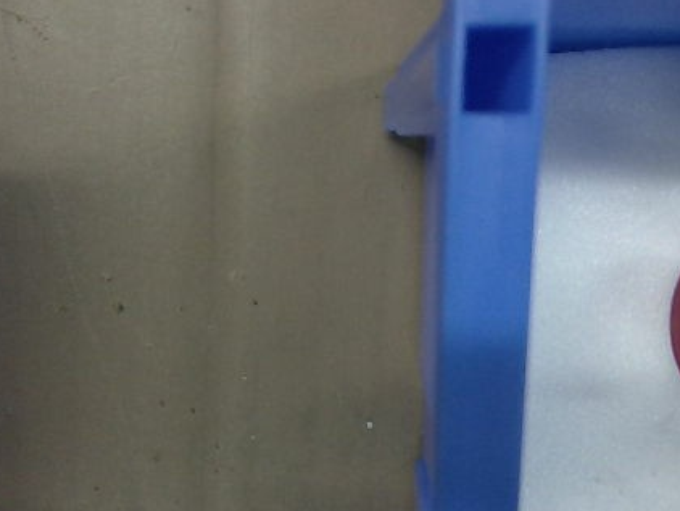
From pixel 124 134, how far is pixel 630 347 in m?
0.16

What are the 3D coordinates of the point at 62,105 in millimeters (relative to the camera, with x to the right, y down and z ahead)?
(-84, -45, 223)

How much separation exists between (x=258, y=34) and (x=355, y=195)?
0.181 feet

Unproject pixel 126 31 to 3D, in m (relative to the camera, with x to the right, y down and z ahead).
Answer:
(-0.063, -0.066, 0.220)

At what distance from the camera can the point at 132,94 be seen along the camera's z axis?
0.22m

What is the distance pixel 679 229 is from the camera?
0.22 meters

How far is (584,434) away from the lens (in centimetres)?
22.7

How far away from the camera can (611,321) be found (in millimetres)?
224

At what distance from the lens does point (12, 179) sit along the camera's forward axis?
0.23 metres

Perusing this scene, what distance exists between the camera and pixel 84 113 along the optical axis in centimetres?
22.4

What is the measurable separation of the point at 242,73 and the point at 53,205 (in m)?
0.07

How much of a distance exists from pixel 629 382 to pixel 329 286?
3.69 inches

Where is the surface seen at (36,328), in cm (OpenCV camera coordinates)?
(-9.7, 2.3, 23.3)

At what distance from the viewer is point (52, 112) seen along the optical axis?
22.4cm

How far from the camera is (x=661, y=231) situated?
224 millimetres

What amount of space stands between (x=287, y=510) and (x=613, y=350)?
114mm

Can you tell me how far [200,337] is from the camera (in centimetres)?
23.3

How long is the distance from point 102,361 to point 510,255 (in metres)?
0.17
